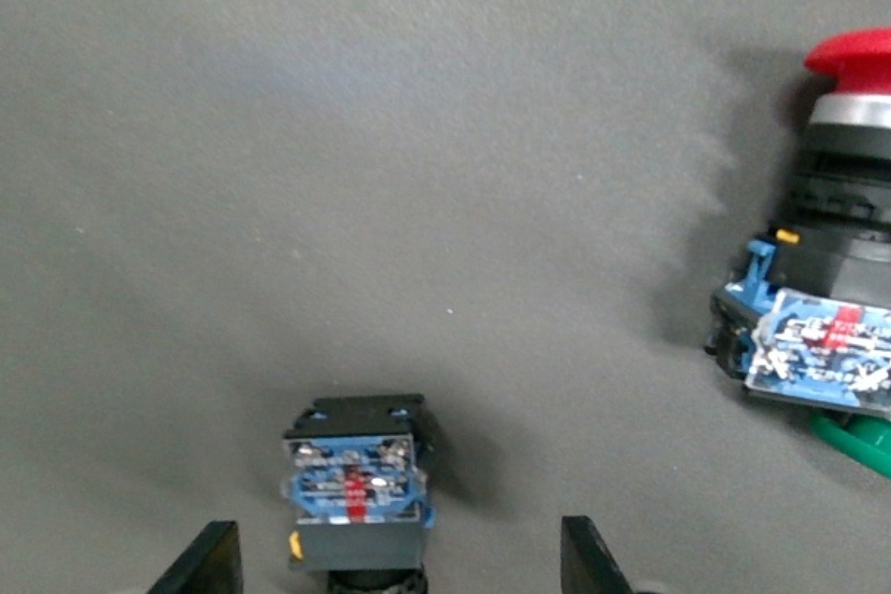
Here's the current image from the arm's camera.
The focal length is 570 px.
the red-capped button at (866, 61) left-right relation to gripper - right
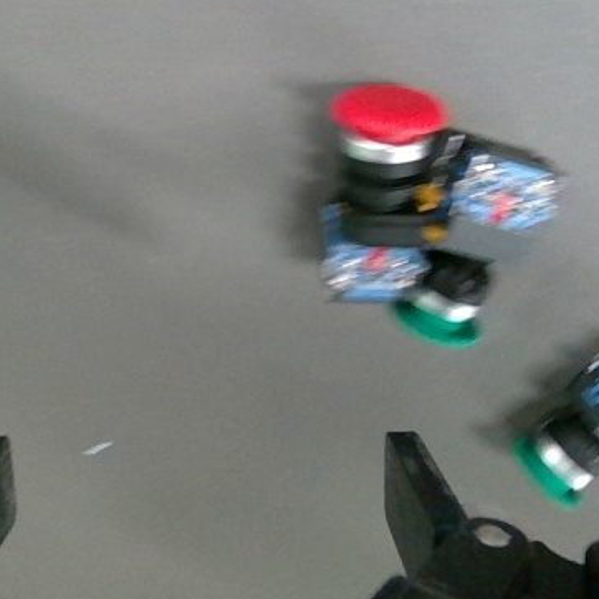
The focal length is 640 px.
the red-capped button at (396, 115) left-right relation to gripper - right
